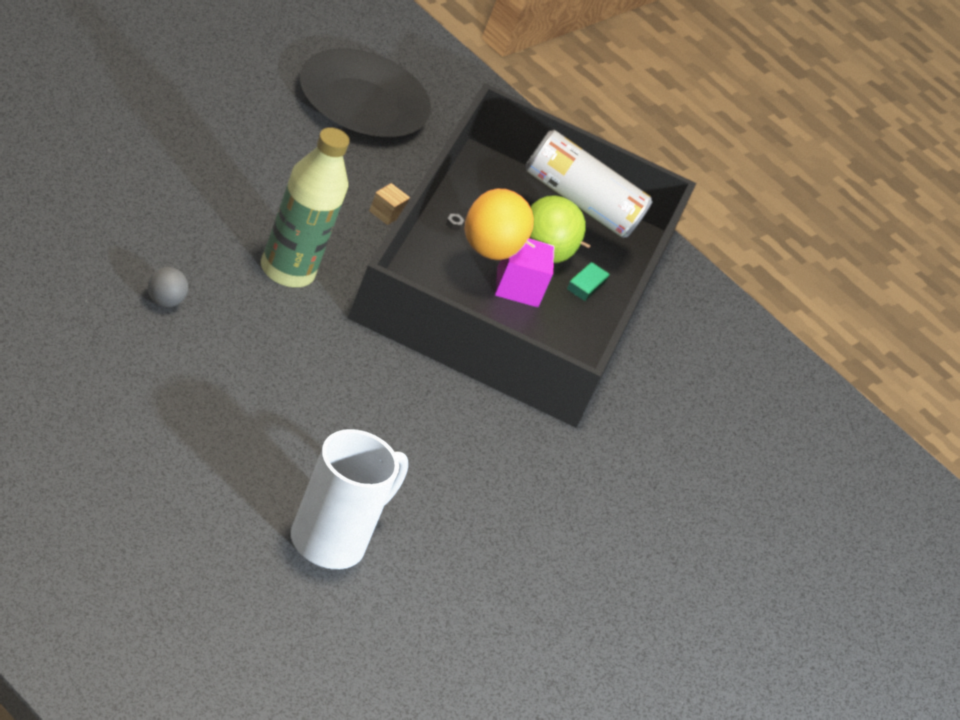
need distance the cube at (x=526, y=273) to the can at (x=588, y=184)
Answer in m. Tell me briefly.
Looks like 0.13 meters.
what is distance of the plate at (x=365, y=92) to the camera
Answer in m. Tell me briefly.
About 3.30 meters from the camera.
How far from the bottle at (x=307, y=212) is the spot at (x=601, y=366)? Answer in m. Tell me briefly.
0.33 meters
